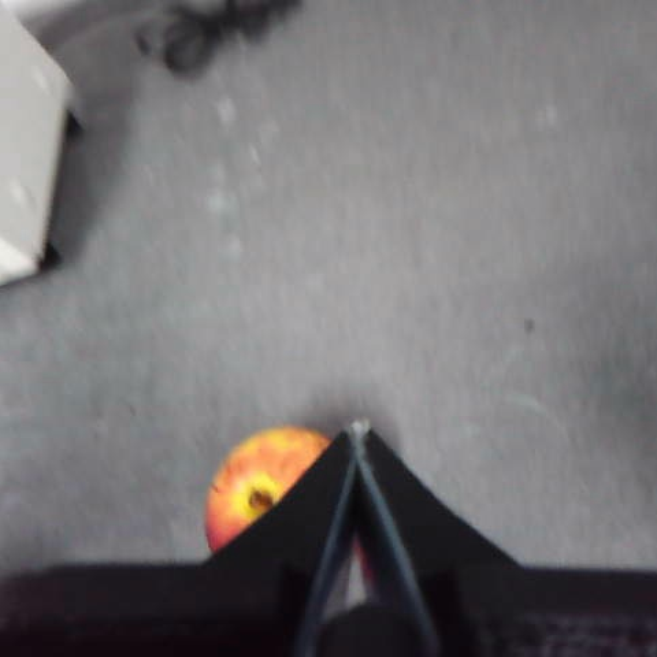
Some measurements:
Measure how far the apple is from the gripper's fingertips. [centimeters] Roughly is fine.
Answer:
Looks like 15 cm.
